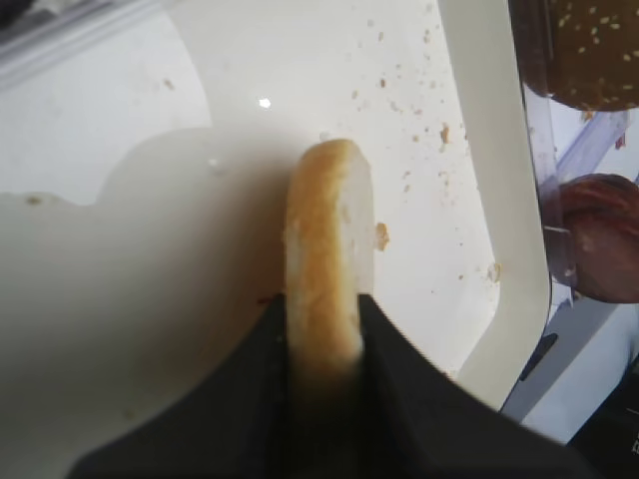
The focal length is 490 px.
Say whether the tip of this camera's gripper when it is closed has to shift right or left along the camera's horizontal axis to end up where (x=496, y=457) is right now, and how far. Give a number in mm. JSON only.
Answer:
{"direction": "right", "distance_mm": 18}

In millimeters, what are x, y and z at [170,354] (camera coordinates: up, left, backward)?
(-37, 41, -134)

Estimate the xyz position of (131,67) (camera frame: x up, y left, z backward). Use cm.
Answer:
(3.5, 4.4, -11.4)

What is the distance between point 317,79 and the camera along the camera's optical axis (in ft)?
0.50

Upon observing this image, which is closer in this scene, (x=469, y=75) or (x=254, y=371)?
(x=254, y=371)

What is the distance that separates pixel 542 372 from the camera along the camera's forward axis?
1.448ft

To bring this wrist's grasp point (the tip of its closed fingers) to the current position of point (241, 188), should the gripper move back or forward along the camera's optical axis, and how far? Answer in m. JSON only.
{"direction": "forward", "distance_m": 0.019}

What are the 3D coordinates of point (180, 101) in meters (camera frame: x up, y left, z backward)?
(0.029, 0.035, -0.124)

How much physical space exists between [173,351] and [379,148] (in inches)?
3.91

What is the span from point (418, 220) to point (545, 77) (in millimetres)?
80

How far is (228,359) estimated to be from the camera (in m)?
0.09

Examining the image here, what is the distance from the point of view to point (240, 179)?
0.14 m

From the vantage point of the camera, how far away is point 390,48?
0.576 feet

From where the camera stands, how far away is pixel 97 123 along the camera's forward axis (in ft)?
0.36

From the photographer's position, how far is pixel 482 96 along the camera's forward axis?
206mm

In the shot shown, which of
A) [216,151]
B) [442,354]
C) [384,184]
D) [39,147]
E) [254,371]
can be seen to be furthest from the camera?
[442,354]

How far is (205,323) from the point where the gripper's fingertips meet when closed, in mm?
39

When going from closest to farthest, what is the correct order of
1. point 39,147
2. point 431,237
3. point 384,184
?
point 39,147 < point 384,184 < point 431,237

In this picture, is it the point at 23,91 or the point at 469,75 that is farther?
the point at 469,75

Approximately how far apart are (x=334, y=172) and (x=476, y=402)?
50mm

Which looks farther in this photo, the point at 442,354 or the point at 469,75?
the point at 442,354

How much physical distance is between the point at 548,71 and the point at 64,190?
18.6cm

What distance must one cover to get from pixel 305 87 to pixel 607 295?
7.89 inches

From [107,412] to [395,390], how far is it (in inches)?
3.35

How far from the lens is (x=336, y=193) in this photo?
9.8cm

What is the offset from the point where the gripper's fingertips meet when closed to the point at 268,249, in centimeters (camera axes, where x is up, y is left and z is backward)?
(1.8, 1.7, -3.0)

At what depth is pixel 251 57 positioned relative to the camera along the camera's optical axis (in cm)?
13.6
